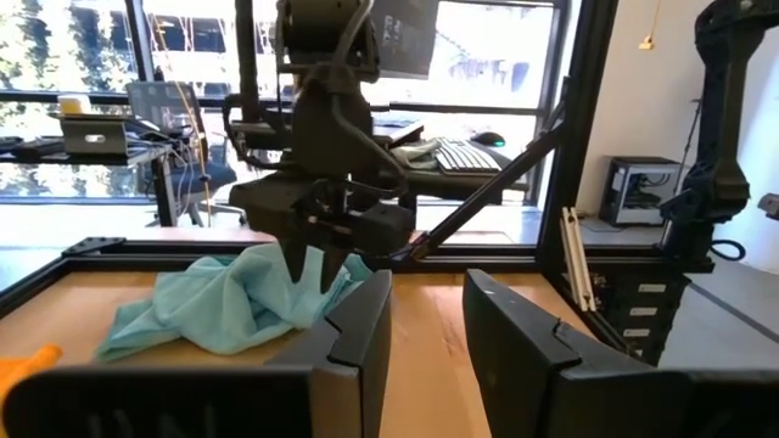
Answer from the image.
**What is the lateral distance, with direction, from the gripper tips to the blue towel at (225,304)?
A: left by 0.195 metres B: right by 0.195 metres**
A

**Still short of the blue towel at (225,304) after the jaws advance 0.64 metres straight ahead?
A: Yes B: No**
B

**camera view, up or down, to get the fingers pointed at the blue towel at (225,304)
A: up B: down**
B

